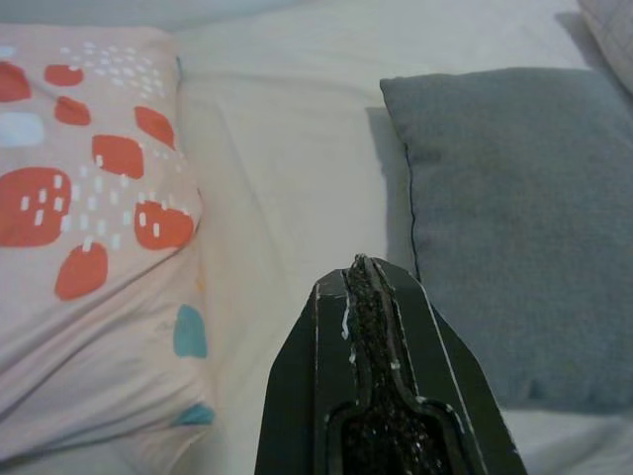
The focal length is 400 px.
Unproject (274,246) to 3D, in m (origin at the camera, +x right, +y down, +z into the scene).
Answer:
(-0.055, 0.010, 0.488)

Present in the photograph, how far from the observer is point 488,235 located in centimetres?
34.0

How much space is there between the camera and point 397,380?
0.208 ft

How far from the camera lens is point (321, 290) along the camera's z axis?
0.278 feet

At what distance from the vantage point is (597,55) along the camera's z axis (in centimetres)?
60.6

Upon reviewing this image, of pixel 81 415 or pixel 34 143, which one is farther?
pixel 34 143

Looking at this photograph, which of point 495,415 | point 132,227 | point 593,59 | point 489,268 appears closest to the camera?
point 495,415

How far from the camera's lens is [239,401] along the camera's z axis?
39.9 cm

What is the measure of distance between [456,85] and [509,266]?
9.19 inches

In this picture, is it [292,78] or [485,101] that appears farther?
[292,78]

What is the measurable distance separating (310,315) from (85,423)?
354 millimetres

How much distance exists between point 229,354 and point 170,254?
122mm

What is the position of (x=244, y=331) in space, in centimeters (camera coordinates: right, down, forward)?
(-8.2, 10.1, 43.7)

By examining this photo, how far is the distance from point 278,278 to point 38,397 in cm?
24.3

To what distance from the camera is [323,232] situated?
490mm

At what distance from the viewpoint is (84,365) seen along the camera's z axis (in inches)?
13.24

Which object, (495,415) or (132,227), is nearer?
(495,415)

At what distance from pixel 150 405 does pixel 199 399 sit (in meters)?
0.04

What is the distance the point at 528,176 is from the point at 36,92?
52.8 centimetres

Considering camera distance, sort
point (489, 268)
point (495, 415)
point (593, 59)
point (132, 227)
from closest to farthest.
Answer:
point (495, 415)
point (489, 268)
point (132, 227)
point (593, 59)

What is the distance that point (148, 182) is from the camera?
0.45 meters

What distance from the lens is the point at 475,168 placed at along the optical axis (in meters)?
0.37

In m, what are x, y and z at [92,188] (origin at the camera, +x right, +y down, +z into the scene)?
(-0.230, -0.051, 0.404)
